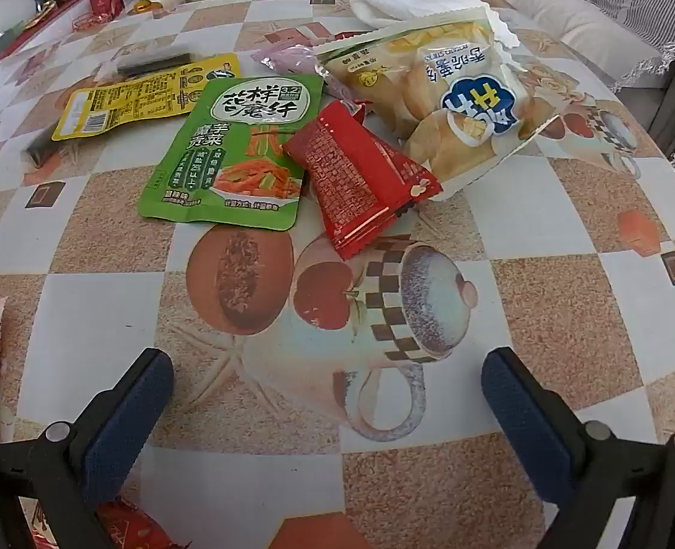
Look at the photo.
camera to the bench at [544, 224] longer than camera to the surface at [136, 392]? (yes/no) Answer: Yes.
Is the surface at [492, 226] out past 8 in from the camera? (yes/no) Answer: No.
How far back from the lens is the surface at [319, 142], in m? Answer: 0.131 m.
